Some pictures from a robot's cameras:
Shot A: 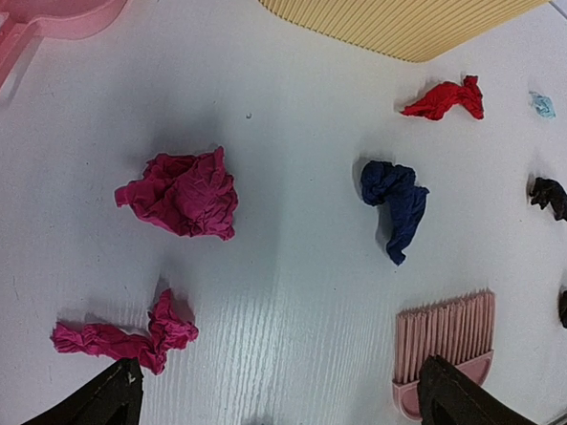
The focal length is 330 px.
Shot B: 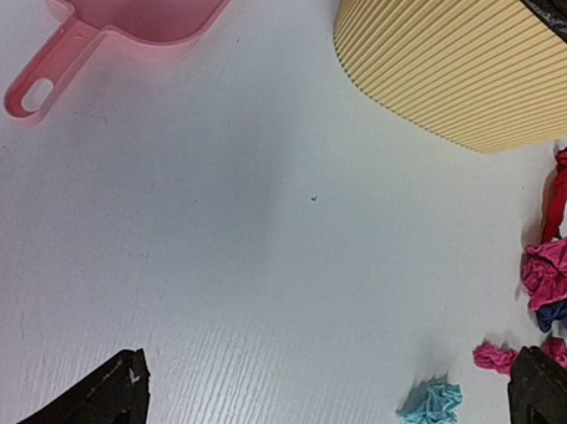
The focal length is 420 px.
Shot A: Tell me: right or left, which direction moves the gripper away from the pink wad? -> right
